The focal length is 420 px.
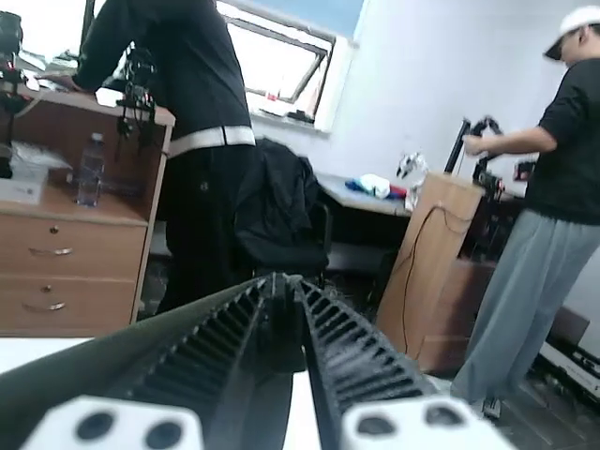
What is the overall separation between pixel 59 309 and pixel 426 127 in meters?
2.468

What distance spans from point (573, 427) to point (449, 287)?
3.138ft

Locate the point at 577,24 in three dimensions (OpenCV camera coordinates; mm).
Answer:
(1047, -782, 1641)

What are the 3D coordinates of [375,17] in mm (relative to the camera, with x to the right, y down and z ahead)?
(398, -1248, 2546)

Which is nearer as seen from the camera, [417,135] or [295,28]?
[295,28]

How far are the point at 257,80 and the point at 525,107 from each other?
79.79 inches

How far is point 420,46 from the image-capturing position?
272.0 centimetres

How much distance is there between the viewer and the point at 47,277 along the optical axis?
1277mm

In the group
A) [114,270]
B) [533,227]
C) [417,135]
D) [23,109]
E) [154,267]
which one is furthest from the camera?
[417,135]

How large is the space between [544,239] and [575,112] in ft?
1.645

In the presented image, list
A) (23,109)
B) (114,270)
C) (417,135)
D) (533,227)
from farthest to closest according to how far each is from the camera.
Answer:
(417,135)
(533,227)
(114,270)
(23,109)

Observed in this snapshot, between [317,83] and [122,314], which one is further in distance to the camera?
[317,83]

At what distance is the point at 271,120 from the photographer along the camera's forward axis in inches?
100.15

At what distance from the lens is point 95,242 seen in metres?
1.297

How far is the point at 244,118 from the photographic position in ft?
4.730

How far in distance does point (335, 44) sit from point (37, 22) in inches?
59.83

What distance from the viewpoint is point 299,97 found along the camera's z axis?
256.0 cm

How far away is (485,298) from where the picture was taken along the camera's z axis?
190.9 cm

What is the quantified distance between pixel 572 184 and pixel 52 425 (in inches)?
75.38

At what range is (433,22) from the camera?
2.693m

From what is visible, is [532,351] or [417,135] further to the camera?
[417,135]

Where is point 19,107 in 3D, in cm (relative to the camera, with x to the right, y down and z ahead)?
(-79.2, -32.3, 115.5)

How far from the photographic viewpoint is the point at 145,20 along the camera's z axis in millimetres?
1215
